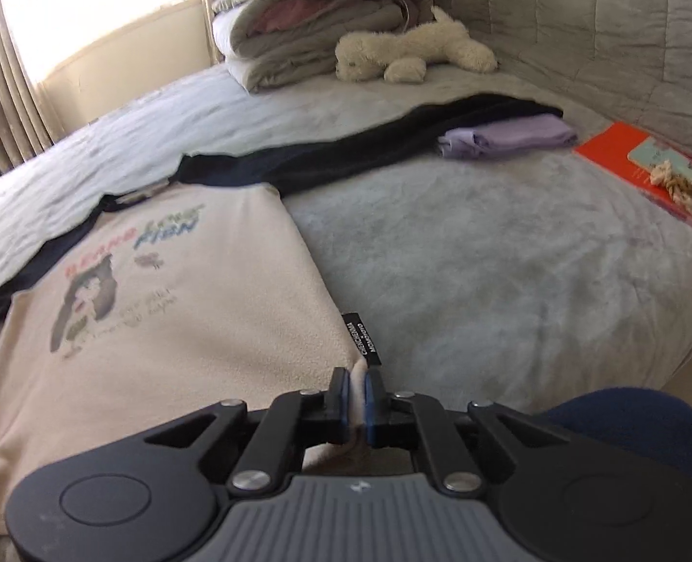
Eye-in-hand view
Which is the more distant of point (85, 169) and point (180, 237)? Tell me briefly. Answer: I think point (85, 169).
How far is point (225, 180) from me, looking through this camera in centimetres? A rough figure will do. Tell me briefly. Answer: Point (225, 180) sits about 42 cm away.
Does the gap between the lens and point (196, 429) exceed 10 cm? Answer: nope
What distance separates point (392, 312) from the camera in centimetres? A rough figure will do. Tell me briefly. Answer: It's roughly 24 cm from the lens.
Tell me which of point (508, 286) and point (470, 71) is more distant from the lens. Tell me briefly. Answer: Probably point (470, 71).
